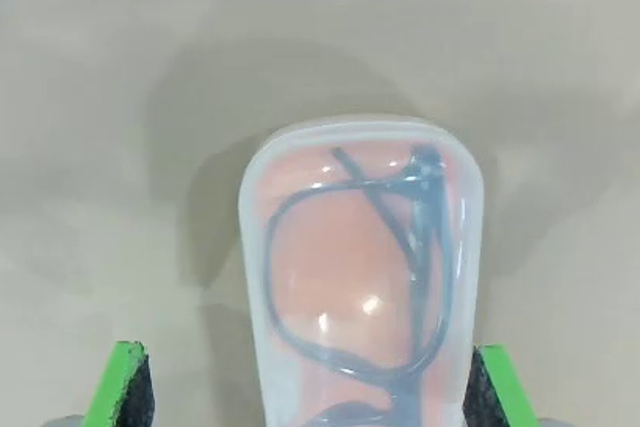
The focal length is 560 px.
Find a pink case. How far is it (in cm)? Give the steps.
Position in the image: (362, 299)
Endpoints: (254, 337), (471, 337)
Apparent span = 471 - 254 = 217 px
True span ≈ 6.8 cm
Depth = focal length * true span / apparent span = 560 * 6.8 / 217 = 17.5 cm
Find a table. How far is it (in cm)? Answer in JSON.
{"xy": [27, 141], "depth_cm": 14.7}
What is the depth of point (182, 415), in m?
0.186
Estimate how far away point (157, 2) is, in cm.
13.5
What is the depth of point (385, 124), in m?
0.149
